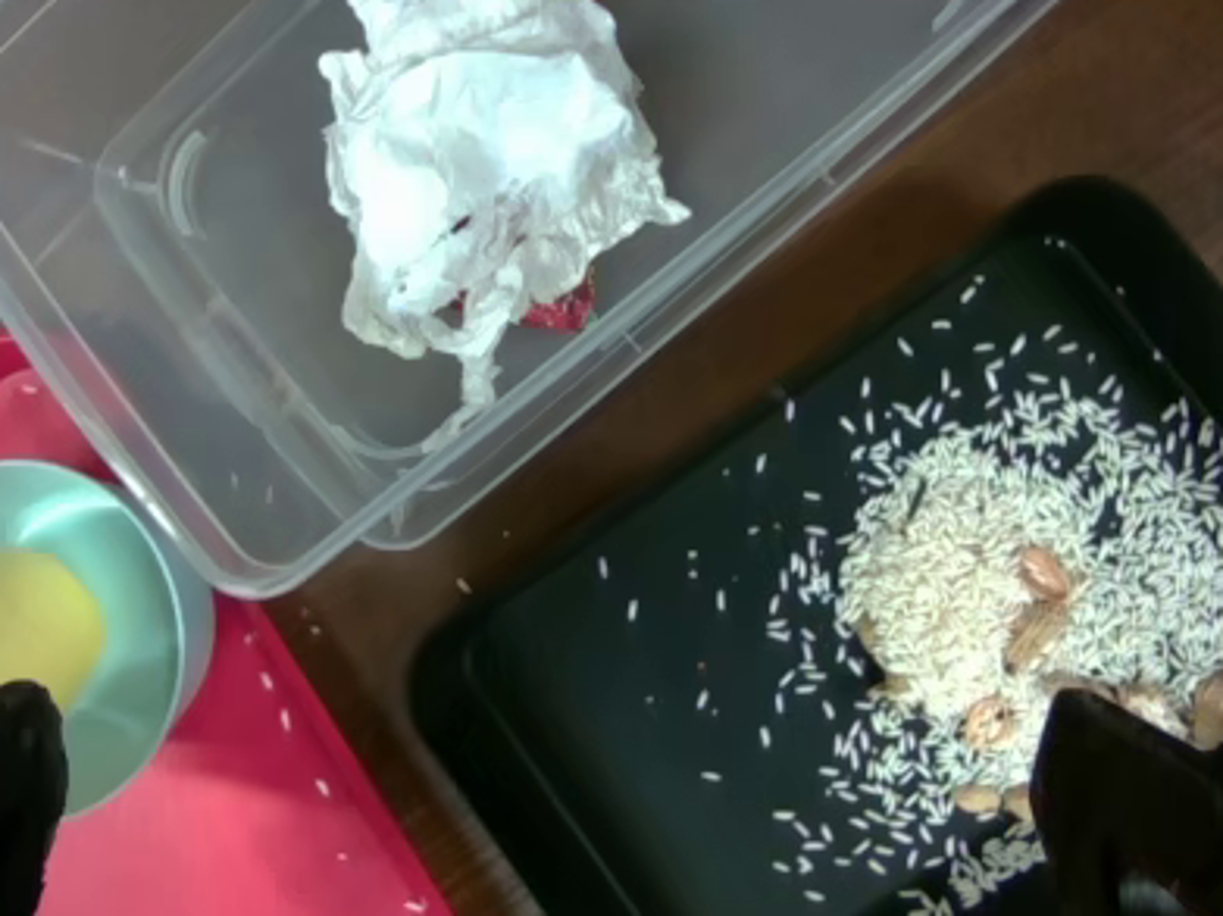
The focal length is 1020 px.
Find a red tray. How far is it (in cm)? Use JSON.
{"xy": [248, 836], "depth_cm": 36.4}
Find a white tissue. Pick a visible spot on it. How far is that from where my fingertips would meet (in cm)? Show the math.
Where the fingertips would meet: at (545, 734), depth ~ 9.5 cm
White tissue: at (489, 135), depth ~ 31.2 cm
Forward = object depth - fingertip depth = 31.2 - 9.5 = 21.7 cm
Right of the fingertips ~ -1.8 cm
Down from the fingertips ~ -10.4 cm
Total distance = sqrt(forward**2 + right**2 + down**2) = sqrt(21.7**2 + (-1.8)**2 + (-10.4)**2) = 24.1 cm
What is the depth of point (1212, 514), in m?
0.319
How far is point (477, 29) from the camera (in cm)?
30.8
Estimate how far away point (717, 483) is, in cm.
34.4
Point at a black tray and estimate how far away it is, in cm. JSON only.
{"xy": [573, 739], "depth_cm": 34.9}
